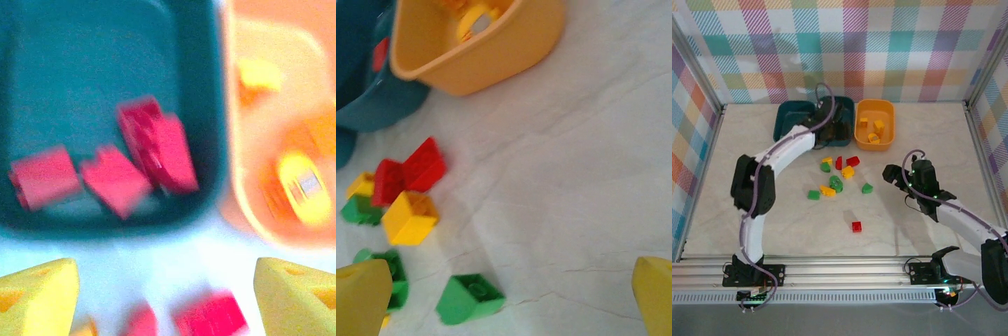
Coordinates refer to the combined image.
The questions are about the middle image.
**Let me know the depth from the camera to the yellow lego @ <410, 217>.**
0.237 metres

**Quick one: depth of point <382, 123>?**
0.335 metres

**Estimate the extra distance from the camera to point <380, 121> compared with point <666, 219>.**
0.174 metres

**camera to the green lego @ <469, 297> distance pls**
0.179 metres

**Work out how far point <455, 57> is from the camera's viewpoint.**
0.206 metres

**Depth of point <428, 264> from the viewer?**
0.255 metres

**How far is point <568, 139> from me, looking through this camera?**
0.203 metres

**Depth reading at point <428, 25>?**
0.304 metres

